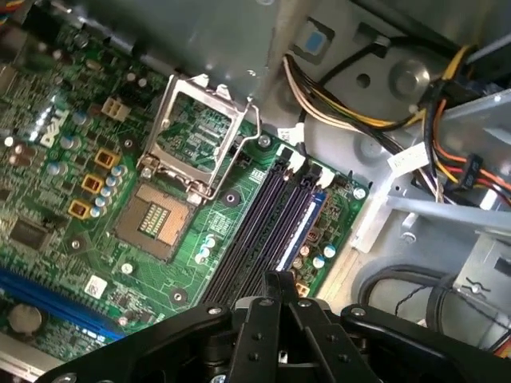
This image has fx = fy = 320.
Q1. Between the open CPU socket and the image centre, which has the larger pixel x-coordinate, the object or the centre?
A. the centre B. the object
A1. A

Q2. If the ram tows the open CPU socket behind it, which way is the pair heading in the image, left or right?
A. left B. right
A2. B

